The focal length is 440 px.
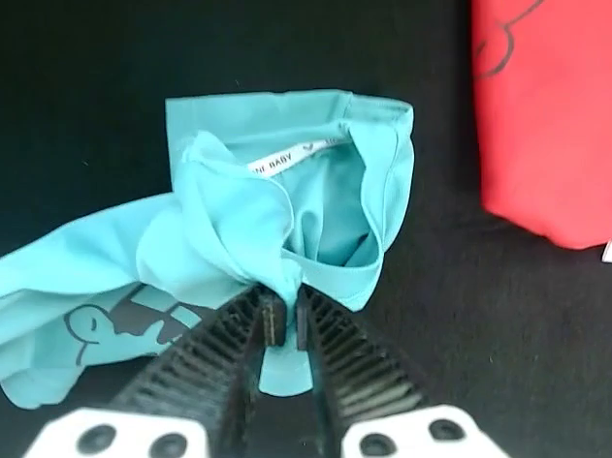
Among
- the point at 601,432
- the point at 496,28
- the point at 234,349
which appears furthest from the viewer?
the point at 601,432

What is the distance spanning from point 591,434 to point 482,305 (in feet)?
0.330

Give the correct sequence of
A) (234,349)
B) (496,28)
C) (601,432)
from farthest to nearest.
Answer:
1. (601,432)
2. (496,28)
3. (234,349)

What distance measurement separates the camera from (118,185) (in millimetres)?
260

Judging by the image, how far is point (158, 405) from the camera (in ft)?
0.276

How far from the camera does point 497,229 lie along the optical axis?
242 mm

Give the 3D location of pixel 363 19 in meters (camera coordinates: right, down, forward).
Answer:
(0.030, -0.109, 0.228)

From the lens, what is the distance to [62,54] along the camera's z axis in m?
0.250

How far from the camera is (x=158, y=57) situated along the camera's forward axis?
9.60 inches

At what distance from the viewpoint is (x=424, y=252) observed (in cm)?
24.8

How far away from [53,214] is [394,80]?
215mm

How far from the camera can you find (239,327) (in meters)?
0.110

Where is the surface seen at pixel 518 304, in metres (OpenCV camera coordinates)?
(0.118, 0.042, 0.248)

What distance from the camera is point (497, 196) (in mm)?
219

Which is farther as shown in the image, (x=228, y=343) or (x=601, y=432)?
(x=601, y=432)

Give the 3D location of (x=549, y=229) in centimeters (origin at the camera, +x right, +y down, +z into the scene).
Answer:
(11.8, 0.0, 21.5)

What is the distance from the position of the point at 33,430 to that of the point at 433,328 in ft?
0.891

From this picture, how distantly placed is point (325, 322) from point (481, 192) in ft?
0.518

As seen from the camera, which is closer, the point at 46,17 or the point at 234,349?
the point at 234,349

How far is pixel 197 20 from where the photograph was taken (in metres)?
0.238

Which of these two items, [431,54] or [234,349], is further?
[431,54]

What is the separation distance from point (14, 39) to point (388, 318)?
0.271m

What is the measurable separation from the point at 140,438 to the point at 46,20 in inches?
10.29
